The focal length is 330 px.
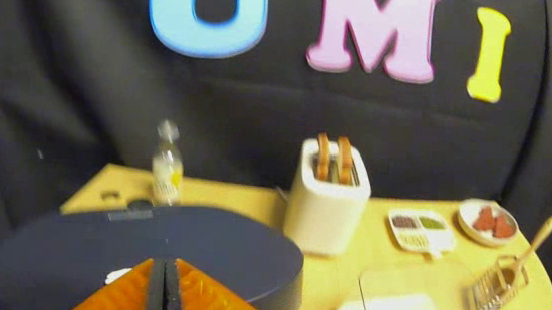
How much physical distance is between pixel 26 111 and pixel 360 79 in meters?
0.906

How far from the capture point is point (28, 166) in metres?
0.742

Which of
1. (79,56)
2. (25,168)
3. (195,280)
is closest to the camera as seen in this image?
(195,280)

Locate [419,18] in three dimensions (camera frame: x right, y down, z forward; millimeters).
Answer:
(406, -369, 712)

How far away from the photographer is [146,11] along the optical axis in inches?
25.73

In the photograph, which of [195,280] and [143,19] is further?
[143,19]

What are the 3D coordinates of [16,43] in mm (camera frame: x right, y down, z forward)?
(-681, -345, 606)

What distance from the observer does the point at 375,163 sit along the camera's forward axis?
0.853 metres

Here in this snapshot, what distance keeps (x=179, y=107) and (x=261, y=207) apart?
1.109 feet

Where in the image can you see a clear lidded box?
[405, 308]

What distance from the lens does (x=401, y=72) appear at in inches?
30.18

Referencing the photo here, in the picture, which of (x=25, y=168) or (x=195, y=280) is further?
(x=25, y=168)

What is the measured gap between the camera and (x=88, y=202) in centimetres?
61.0

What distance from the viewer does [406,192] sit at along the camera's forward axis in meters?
0.895

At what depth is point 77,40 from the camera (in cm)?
62.9

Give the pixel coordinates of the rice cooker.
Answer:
[145, 254]

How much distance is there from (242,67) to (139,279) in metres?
0.686

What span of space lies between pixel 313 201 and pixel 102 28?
659 millimetres

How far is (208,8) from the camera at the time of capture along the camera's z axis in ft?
2.182
